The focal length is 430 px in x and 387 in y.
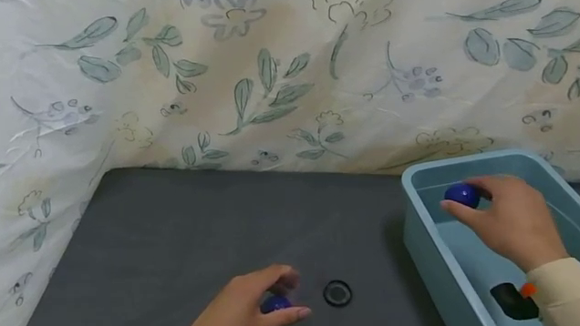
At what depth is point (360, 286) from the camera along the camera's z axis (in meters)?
0.730

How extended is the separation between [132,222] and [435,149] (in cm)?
58.3

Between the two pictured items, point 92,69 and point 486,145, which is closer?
point 92,69

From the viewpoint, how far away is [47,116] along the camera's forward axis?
23.50 inches

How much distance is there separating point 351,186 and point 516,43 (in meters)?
0.427

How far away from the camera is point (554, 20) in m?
0.554

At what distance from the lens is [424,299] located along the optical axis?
2.342 ft

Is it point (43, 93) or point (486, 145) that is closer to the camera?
point (43, 93)

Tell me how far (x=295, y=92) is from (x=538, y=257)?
1.286ft

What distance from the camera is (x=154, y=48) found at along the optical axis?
639mm

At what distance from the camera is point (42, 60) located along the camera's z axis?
0.545 meters

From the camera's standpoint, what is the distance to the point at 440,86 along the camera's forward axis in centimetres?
66.0

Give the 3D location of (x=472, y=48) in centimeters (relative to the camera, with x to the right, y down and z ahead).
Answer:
(25.9, -18.2, 60.8)

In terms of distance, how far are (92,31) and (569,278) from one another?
0.623 meters

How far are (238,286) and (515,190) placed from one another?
13.46 inches

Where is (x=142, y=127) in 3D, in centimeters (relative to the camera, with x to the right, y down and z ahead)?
(-27.3, -7.3, 77.3)

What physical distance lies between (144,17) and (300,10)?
225 mm

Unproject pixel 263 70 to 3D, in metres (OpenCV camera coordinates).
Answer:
(-0.042, -0.164, 0.661)

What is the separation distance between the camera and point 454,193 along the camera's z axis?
1.845 feet

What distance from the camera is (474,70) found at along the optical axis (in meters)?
0.634
